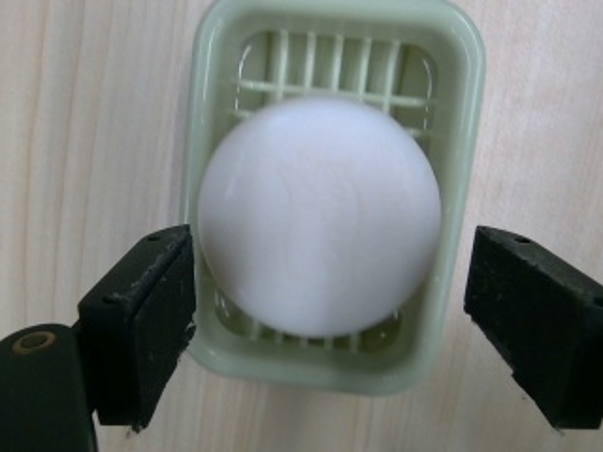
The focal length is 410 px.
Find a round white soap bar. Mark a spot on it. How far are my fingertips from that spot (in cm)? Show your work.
Where the fingertips would meet: at (330, 253), depth ≈ 11.4 cm
Round white soap bar: at (319, 225), depth ≈ 10.3 cm
Ahead = object depth - fingertip depth = 10.3 - 11.4 = -1.1 cm
Right of the fingertips ≈ -0.4 cm
Down from the fingertips ≈ -0.8 cm
Distance = sqrt(ahead^2 + right^2 + down^2) = sqrt((-1.1)^2 + (-0.4)^2 + (-0.8)^2) = 1.4 cm
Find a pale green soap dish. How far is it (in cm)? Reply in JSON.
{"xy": [389, 53], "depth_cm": 12.7}
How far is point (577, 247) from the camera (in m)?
0.152
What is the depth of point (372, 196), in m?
0.102
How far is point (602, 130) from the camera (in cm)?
14.5
